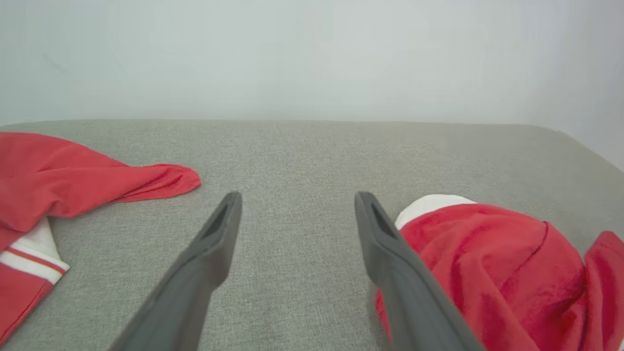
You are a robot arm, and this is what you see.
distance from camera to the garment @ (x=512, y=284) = 21.3 cm.
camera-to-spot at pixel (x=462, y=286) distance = 18.3 cm.
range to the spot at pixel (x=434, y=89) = 63.9 cm.
